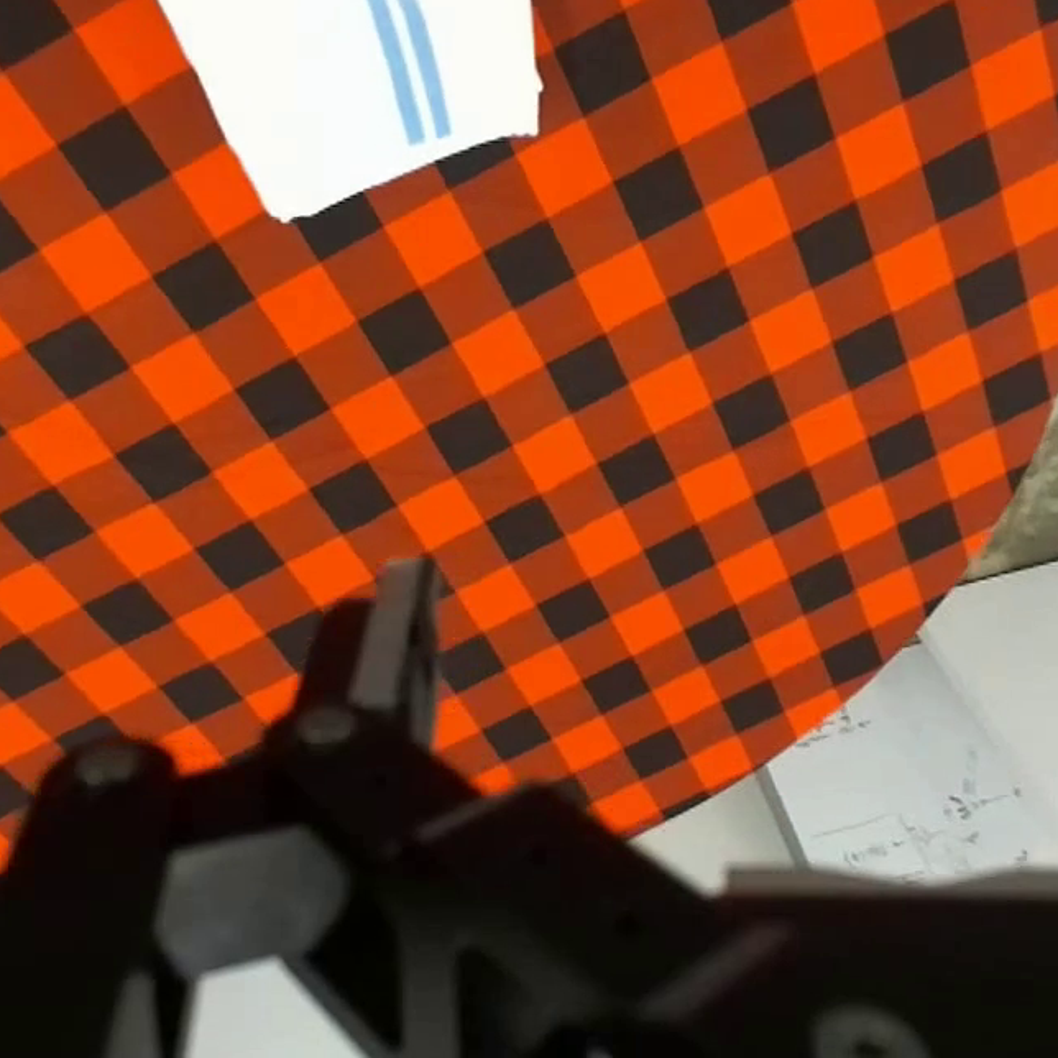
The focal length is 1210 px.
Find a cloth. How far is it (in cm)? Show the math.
Pixel: (370, 40)
Edge pixels: (186, 56), (529, 0)
Apparent size = √((529 − 186)² + (56 − 0)²) = 348 px
Actual size ≈ 16.6 cm
Distance from the camera = focal length × actual size ÷ apparent size = 1210 × 16.6 ÷ 348 = 57.7 cm
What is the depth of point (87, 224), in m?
0.62
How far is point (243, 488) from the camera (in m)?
0.73
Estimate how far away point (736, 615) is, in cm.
85.7
